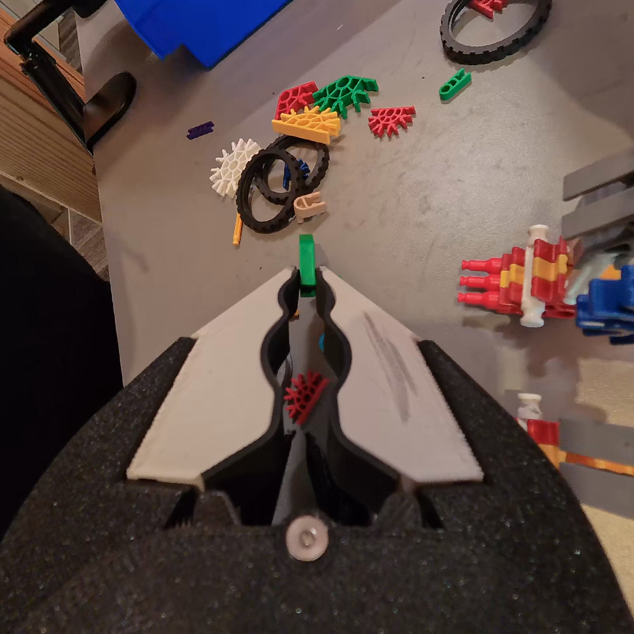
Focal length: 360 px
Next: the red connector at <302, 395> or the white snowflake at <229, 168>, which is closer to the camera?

The closer one is the red connector.

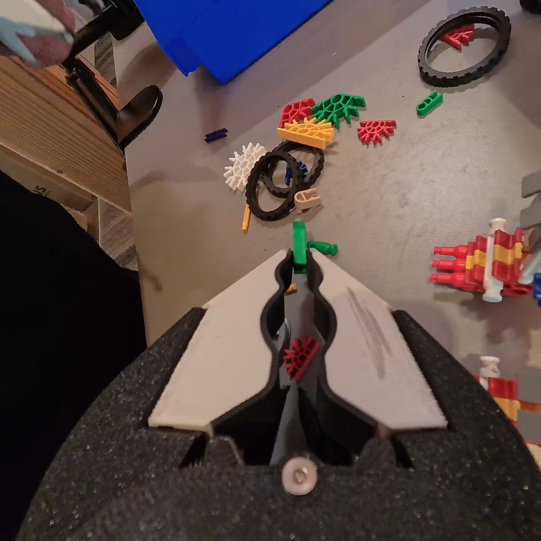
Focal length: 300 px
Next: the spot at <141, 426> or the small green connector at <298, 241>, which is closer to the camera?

The closer one is the spot at <141, 426>.

